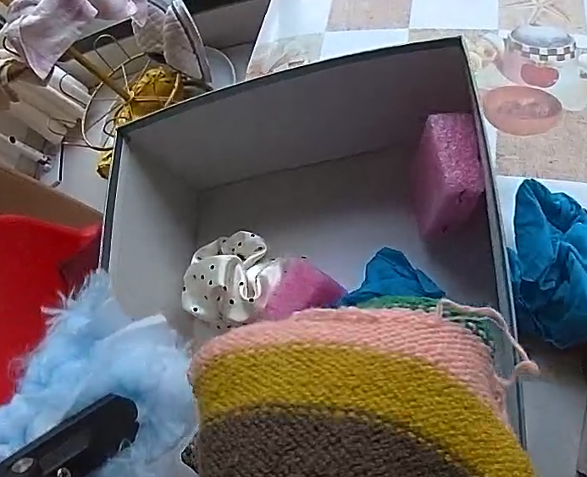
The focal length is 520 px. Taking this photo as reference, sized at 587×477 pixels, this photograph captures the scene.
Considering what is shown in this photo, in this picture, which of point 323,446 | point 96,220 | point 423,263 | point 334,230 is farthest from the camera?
point 96,220

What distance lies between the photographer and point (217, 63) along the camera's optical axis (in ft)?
3.968

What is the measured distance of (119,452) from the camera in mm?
155

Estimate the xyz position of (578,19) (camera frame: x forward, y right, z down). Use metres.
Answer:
(0.326, 0.200, -0.178)

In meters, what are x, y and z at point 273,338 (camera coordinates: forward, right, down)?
(0.097, -0.004, 0.019)

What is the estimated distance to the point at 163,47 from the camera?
102.8cm

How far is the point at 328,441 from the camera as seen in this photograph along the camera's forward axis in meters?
0.082

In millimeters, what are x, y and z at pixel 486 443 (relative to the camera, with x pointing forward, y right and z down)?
(84, 35, 36)

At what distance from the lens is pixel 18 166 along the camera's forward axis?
1.306 metres

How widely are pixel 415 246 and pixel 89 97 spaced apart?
49.86 inches

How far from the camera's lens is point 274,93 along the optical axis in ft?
0.941

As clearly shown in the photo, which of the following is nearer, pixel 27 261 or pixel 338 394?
pixel 338 394

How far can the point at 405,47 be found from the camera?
0.826 feet

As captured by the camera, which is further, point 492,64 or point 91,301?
point 492,64

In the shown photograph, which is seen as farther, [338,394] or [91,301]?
[91,301]

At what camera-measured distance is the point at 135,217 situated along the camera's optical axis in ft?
1.018

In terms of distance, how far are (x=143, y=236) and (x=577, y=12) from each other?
345 mm

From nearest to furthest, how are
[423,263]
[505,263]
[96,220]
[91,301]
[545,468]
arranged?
1. [91,301]
2. [505,263]
3. [545,468]
4. [423,263]
5. [96,220]

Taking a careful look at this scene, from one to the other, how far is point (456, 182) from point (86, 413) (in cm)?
18.9

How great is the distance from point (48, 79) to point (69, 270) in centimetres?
37.1

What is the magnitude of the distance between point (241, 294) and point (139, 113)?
956 millimetres

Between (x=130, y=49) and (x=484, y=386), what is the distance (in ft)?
4.126

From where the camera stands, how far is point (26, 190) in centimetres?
87.6
